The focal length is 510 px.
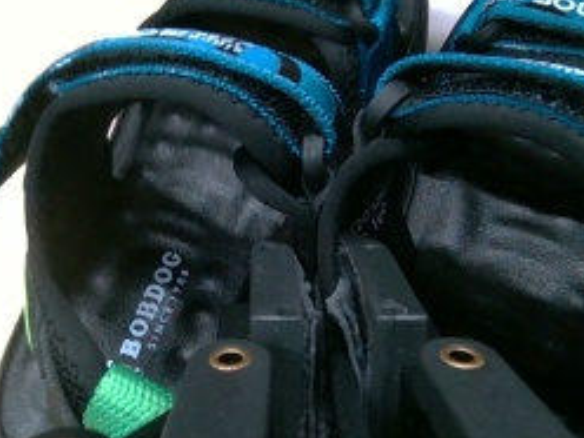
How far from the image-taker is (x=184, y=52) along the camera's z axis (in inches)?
3.85

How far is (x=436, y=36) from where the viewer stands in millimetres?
200

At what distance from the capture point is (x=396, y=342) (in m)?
0.075

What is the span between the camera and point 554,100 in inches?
3.57

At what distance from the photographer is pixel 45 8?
257 mm
